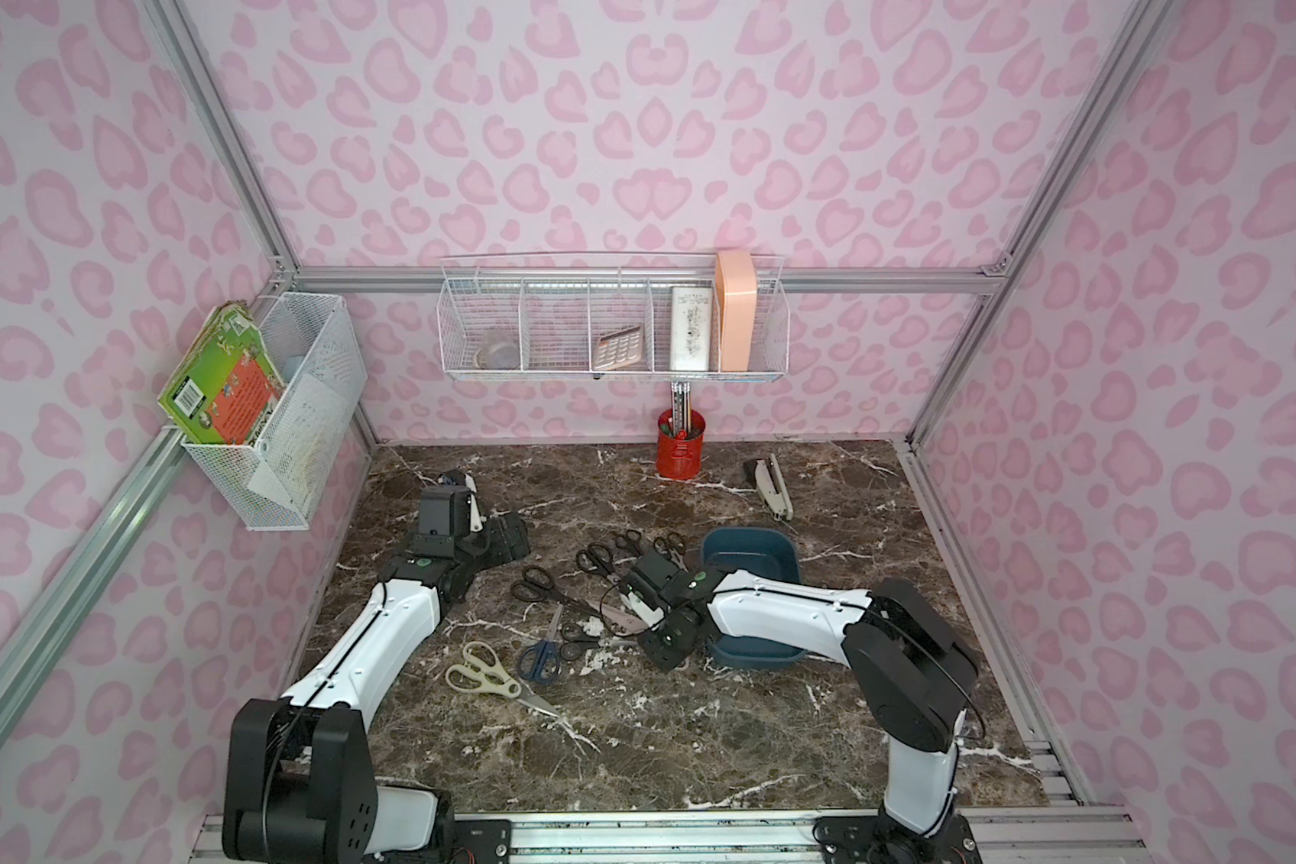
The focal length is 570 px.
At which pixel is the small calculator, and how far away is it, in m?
(624, 348), 0.952 m
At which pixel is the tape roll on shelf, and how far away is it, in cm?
(497, 354), 94.4 cm
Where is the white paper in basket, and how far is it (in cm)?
(295, 457), 84.0 cm
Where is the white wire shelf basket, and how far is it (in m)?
(668, 316), 0.955 m
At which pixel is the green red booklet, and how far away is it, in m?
(225, 389), 0.733 m
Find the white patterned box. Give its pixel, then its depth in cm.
(691, 308), 94.0 cm
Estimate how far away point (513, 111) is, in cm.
80.7
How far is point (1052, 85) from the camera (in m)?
0.778
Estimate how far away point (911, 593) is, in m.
0.522
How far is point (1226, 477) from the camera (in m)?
0.655
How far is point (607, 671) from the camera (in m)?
0.908
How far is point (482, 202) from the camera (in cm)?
89.6
